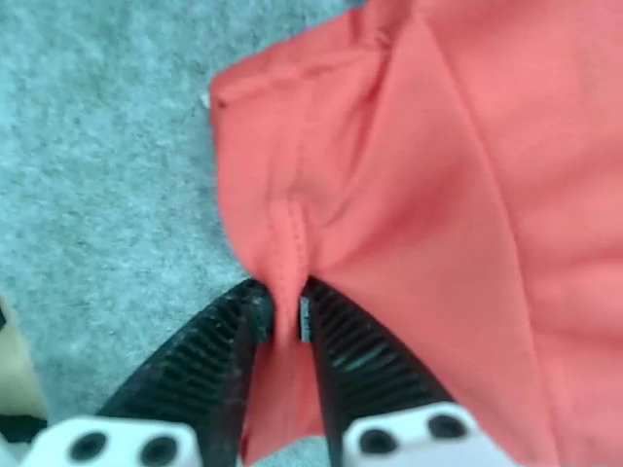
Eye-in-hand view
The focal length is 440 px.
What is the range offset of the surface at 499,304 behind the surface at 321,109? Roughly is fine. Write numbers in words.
two centimetres

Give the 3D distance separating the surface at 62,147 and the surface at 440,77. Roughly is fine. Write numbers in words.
nine centimetres

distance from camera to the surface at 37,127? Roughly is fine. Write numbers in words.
ten centimetres

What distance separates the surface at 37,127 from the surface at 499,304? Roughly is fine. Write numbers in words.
twelve centimetres

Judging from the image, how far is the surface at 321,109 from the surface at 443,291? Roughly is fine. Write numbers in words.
six centimetres

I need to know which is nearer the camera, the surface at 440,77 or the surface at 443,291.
the surface at 440,77

